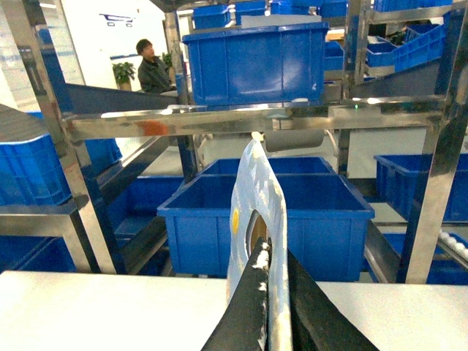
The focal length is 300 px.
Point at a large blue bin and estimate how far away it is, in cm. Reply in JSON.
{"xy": [246, 66], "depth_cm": 73.0}
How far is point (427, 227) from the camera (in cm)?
50.8
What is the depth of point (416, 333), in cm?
48.1
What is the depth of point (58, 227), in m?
0.64
